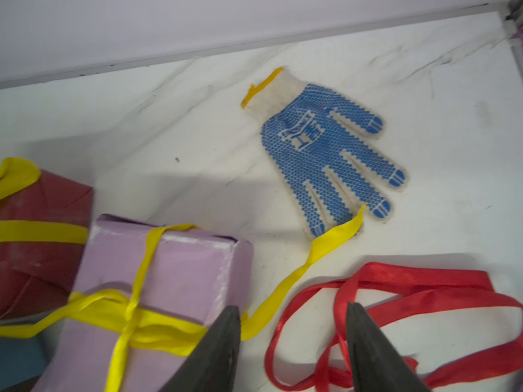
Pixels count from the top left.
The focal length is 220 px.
How far must I push the gripper forward so the fingertips line up with the blue-dotted glove seen at <323, 150> in cm? Roughly is fine. Number only. 20
How far must I push the gripper forward so the fingertips line up with the red ribbon seen at <421, 299> in cm? Roughly is fine. Number only. 9
Where is the red ribbon seen at <421, 299> left-right relative to the gripper fingers, and how far in cm? Roughly is fine. Number only. Positive means right. +13
Work out how far left or right the blue-dotted glove seen at <323, 150> is from the claw. (in cm) Roughly is fine. Number only. Positive means right. +4
In the wrist camera's image, what's the vertical gap between the blue-dotted glove seen at <323, 150> and the gripper's pointing direction in cm? Roughly is fine. Number only. Positive means down. -1
